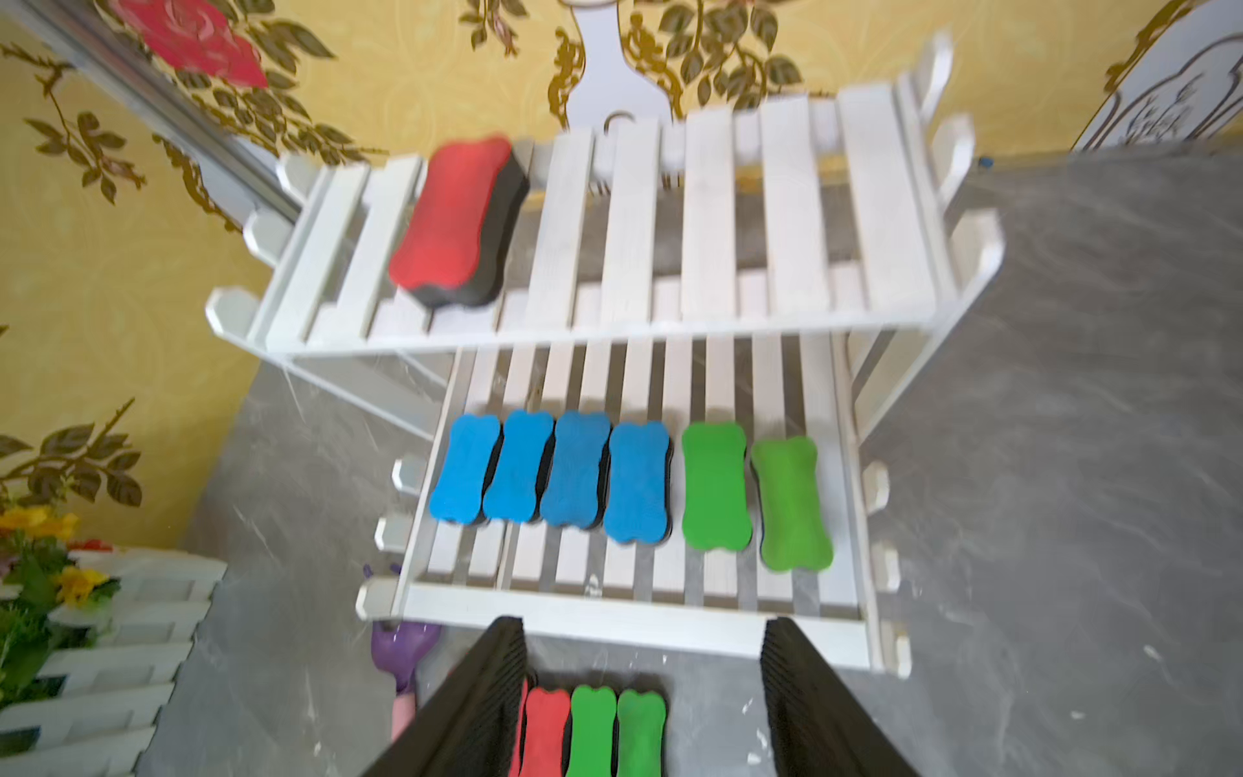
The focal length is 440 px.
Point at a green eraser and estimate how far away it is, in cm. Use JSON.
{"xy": [796, 543], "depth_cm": 23.7}
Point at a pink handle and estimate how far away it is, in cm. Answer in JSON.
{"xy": [403, 705], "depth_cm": 38.3}
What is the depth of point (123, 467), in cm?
50.9
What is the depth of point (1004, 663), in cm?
31.9
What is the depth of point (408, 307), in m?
0.19
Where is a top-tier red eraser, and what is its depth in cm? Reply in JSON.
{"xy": [447, 265], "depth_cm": 16.6}
